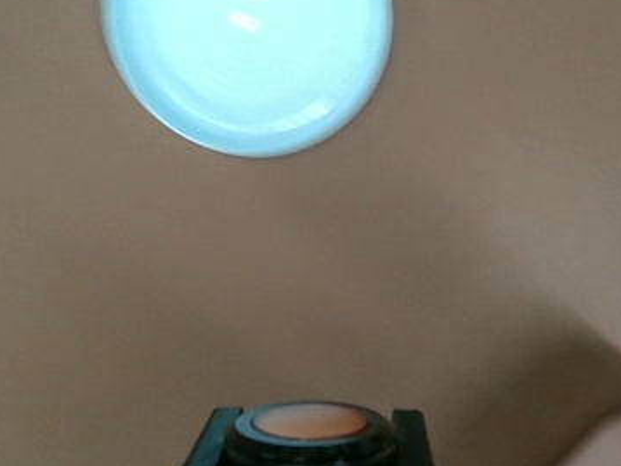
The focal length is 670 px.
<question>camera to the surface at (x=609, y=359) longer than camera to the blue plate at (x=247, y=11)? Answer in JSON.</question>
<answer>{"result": true}</answer>
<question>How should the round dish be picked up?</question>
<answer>Grip it gently by the rim and keep it level, since its glossy surface could be slippery.</answer>
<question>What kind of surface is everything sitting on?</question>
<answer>A plain, brownish-tan surface</answer>
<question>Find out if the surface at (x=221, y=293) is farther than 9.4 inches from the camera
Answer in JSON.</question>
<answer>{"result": true}</answer>
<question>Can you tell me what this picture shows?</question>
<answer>A glossy, round, light blue dish, partly cut off by the top edge, rests on a plain brown surface, with a dark gripper part with an orange-brown round top at the bottom.</answer>
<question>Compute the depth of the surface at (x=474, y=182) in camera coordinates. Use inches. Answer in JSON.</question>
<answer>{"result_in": 19.6}</answer>
